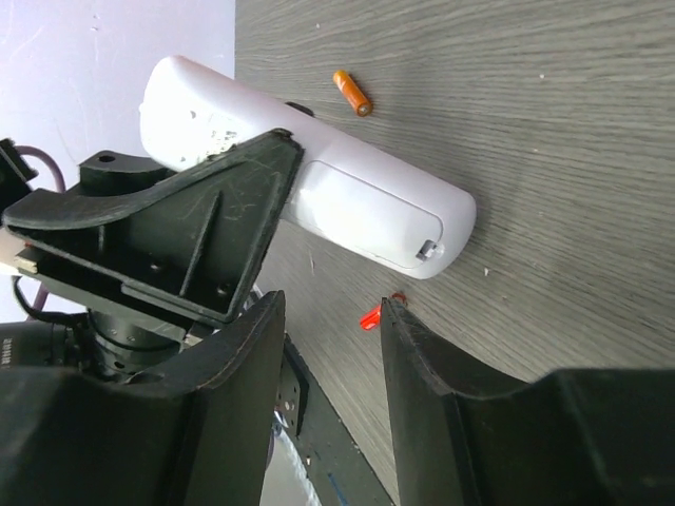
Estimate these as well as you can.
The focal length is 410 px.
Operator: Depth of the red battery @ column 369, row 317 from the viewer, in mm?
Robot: About 251 millimetres.
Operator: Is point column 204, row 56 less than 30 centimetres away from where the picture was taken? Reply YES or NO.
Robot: NO
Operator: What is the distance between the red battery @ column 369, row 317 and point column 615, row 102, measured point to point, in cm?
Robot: I get 16.6 centimetres.
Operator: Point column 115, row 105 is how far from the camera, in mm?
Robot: Roughly 569 millimetres.
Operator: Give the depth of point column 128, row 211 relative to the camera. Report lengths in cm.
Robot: It's roughly 16.0 centimetres from the lens.
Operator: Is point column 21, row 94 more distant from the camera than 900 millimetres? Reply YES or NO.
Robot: NO
